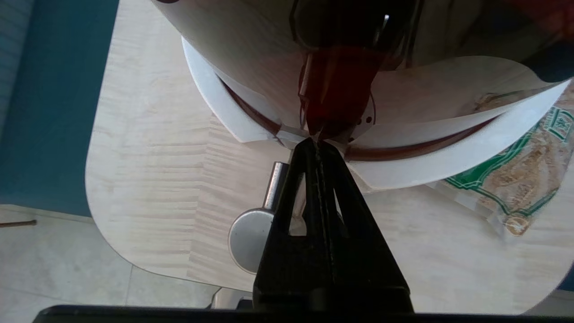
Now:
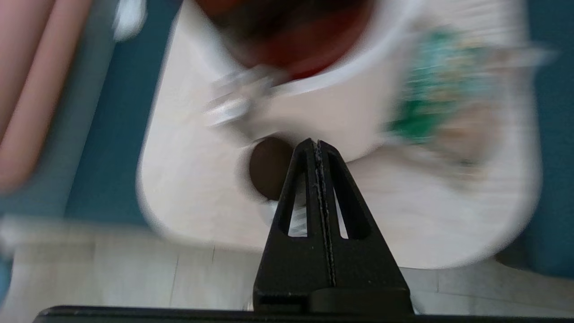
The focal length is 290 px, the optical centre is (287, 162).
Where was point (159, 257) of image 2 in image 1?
hidden
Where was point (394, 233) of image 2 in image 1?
[419, 286]
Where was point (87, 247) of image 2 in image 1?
[26, 222]
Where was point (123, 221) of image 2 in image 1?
[68, 211]
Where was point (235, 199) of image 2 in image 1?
[219, 227]
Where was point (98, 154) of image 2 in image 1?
[27, 124]
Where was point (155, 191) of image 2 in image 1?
[109, 208]
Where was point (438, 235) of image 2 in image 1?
[471, 291]
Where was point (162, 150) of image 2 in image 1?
[115, 151]
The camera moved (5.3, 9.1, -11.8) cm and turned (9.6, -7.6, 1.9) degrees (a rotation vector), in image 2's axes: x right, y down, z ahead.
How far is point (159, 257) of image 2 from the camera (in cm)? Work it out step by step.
Match in image 1: hidden, so can't triangulate
Depth by eye: about 135.2 cm
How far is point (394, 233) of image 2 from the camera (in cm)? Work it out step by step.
Match in image 1: (419, 286)
Lens distortion: small
With the camera's turn undone = (419, 286) rotated by (-9.6, 7.6, -1.9) degrees = (491, 356)
Disparity in y = 356 - 233 = 123 px
Pixels from centre = 356 - 162 = 194 px
Depth = (focal length * move down - pixels from centre * move ahead) / disparity = (290 * 9.1 - 194 * (-11.8)) / 123 = (2639 - (-2289.2)) / 123 = 4928.2 / 123 = 40.1 cm
